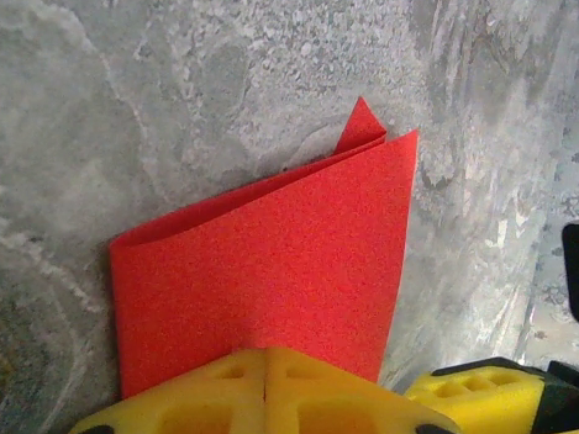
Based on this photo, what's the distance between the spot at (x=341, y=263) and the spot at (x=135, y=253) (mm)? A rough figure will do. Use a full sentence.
Going straight from the spot at (x=341, y=263) to the spot at (x=135, y=253) covers 67 millimeters.
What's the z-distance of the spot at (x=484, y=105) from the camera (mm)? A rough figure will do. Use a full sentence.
Measured from the camera, the spot at (x=484, y=105) is 213 millimeters away.
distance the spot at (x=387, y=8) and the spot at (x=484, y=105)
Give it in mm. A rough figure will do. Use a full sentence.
The distance of the spot at (x=387, y=8) from the spot at (x=484, y=105) is about 115 millimeters.
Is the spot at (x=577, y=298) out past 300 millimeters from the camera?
nope
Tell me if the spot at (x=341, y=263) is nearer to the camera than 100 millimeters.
nope
